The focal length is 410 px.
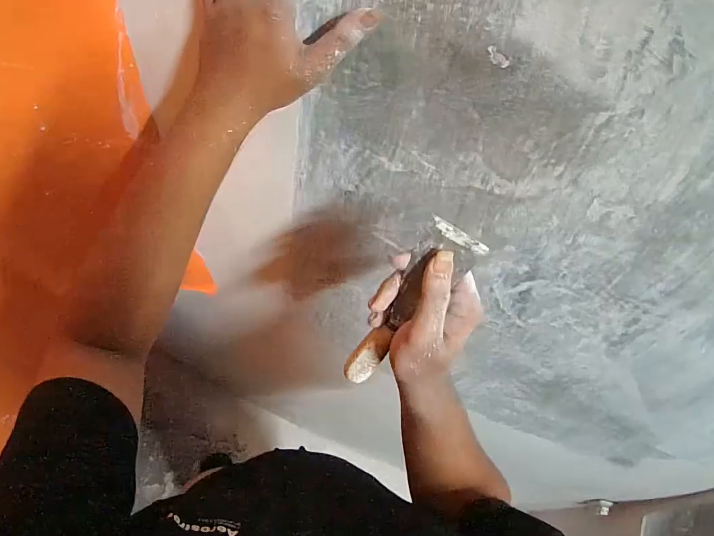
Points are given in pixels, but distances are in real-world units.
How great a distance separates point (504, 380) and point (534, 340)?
0.144 meters

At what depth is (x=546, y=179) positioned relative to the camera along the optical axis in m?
0.296

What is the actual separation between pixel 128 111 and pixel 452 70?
345mm

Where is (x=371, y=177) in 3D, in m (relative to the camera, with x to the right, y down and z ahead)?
(0.014, -0.082, 0.371)

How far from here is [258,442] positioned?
61.16 inches

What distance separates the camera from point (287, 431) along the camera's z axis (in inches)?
62.25

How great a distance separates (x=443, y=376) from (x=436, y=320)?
0.186 ft

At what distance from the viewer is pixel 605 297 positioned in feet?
1.195

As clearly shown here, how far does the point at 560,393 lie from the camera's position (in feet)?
1.772

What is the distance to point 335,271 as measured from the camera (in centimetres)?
52.7

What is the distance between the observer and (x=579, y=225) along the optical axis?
0.314m

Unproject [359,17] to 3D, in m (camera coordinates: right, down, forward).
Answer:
(0.006, -0.163, 0.235)

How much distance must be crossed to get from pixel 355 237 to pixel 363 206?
0.056m

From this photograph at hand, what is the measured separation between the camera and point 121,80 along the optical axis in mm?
348

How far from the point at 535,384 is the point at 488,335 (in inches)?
5.60

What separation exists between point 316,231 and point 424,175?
172 millimetres

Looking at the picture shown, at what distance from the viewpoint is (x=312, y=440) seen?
5.177ft

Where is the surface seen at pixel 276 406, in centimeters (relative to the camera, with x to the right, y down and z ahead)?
(-29.2, 51.6, 145.7)
